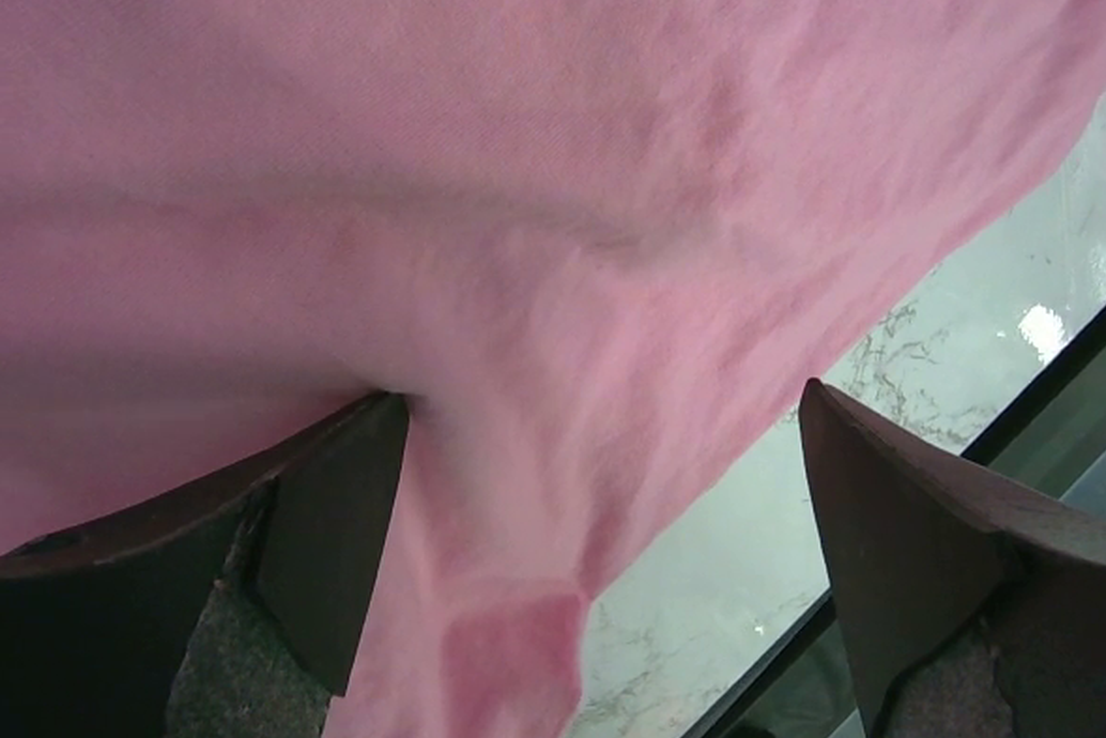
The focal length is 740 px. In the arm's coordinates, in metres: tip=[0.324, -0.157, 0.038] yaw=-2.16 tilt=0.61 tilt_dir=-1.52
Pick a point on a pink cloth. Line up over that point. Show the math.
Pink cloth: at (560, 149)
Going straight down, the gripper lands at: (536, 335)
Gap right in the image ~ 0.007 m
Gap up in the image ~ 0.043 m
Image right, in the arm's axes = (cos(yaw), sin(yaw)) = (cos(-2.16), sin(-2.16)) = (-0.556, -0.831)
Image up, in the arm's axes = (-sin(yaw), cos(yaw)) = (0.831, -0.556)
Move = gap right * image right + gap up * image up = 0.007 * (-0.556, -0.831) + 0.043 * (0.831, -0.556) = (0.032, -0.030) m
Target = tip + move = (0.324, -0.157) + (0.032, -0.030) = (0.356, -0.187) m
Distance to move = sqrt(0.032**2 + (-0.030)**2) = 0.044 m
Lined up to begin with (within 0.02 m)? 0.044 >= 0.02, so no
